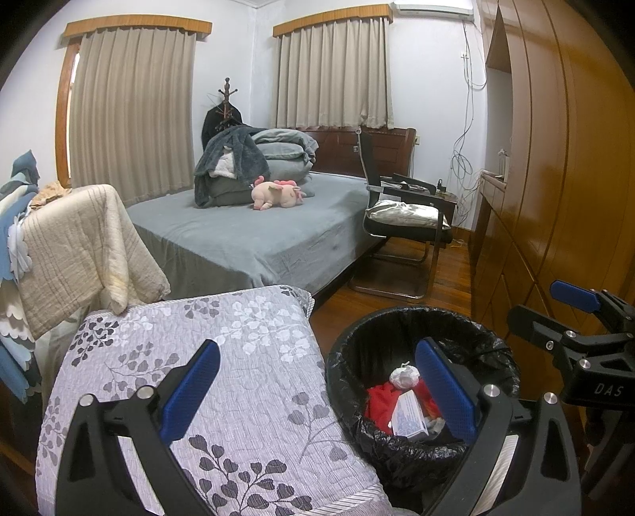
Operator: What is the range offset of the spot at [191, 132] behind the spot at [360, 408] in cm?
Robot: approximately 190.7 cm
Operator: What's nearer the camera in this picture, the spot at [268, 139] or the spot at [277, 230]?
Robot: the spot at [277, 230]
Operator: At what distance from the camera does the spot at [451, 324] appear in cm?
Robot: approximately 44.8 cm
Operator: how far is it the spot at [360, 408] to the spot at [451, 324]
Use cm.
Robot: approximately 29.4 cm
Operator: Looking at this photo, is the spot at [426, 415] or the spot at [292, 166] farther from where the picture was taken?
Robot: the spot at [292, 166]
